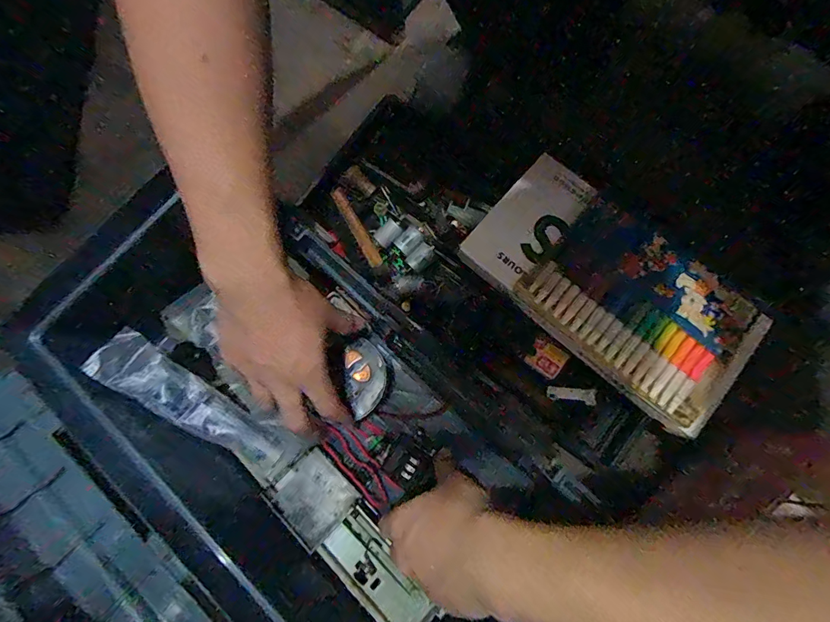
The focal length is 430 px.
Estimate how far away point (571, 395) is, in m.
0.465
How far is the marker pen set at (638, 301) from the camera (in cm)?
41.6
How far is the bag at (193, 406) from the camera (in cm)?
41.2
